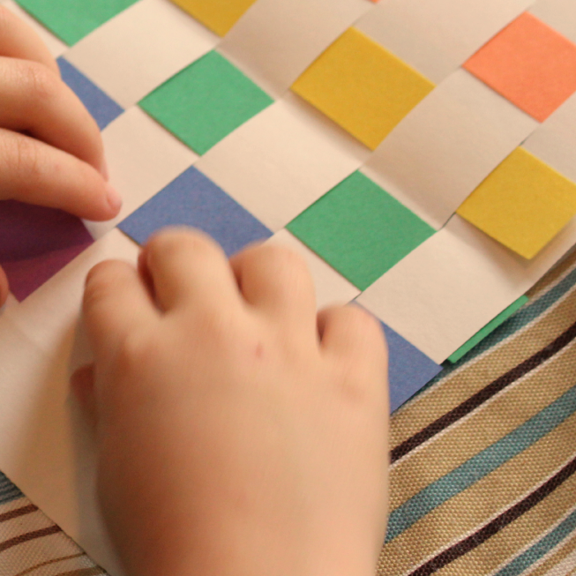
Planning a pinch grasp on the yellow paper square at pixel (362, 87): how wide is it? It's about 2.4 centimetres across.
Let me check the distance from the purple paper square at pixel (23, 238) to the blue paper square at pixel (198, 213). Approximately 4.3 centimetres.
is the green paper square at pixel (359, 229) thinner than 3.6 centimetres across Yes.
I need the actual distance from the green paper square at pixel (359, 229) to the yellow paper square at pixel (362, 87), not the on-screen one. I'd say 3.9 centimetres.
